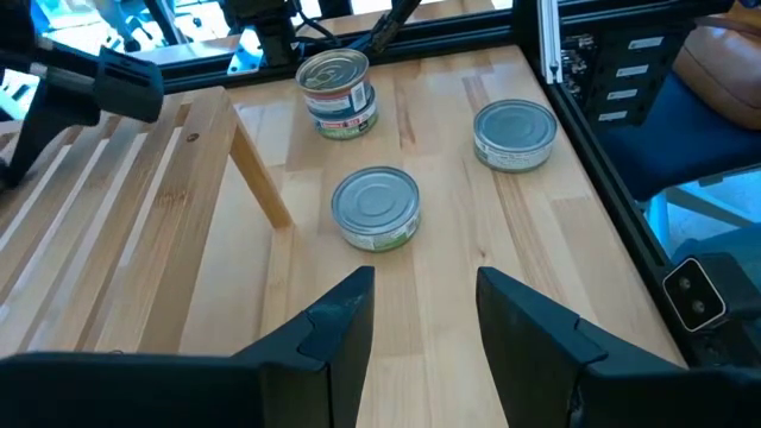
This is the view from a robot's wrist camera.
- gripper line to the grey-topped can at (331, 75), vertical (wrist cam): Up 0.058 m.
- lateral correction for the tin at (376, 195): Left 0.018 m.
- required lateral move for the grey-topped can at (331, 75): Left.
- gripper approach distance the grey-topped can at (331, 75): 0.371 m.
